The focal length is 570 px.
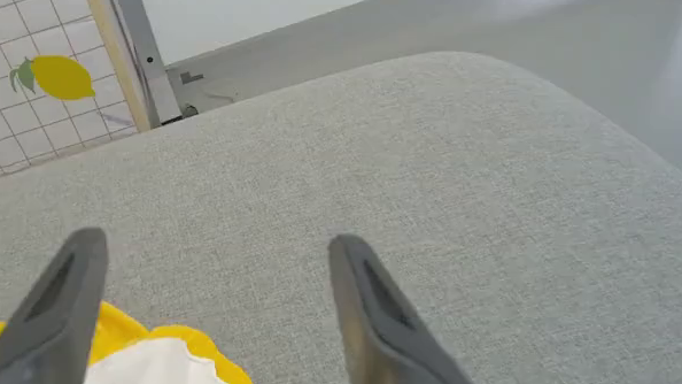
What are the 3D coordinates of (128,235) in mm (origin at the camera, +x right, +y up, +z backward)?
(-125, -26, -322)

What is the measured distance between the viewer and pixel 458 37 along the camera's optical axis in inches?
44.66

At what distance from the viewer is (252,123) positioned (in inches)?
16.04

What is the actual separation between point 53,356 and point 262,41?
111.2 centimetres

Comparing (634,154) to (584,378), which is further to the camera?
(634,154)

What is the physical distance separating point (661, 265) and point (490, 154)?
0.104 m

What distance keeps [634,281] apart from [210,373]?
7.78 inches

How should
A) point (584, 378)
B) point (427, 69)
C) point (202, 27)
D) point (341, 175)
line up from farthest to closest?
point (202, 27)
point (427, 69)
point (341, 175)
point (584, 378)

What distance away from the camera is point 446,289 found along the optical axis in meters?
0.290

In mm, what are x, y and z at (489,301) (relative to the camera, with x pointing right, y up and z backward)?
(66, -51, -285)

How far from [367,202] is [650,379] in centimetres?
14.8

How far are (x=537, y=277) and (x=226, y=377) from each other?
15.4cm

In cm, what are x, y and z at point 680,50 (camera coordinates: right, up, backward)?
(51.7, 22.2, -102.5)

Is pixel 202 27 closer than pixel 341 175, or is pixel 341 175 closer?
pixel 341 175

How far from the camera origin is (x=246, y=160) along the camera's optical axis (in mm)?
373

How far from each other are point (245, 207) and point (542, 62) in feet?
2.728

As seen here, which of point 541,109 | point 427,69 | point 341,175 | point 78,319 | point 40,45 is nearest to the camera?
point 78,319

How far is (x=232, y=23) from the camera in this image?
103.7cm

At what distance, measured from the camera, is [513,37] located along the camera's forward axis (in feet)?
3.619

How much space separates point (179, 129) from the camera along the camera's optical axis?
0.410 metres

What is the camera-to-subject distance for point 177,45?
1019 mm

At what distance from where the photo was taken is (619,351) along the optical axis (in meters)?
0.267
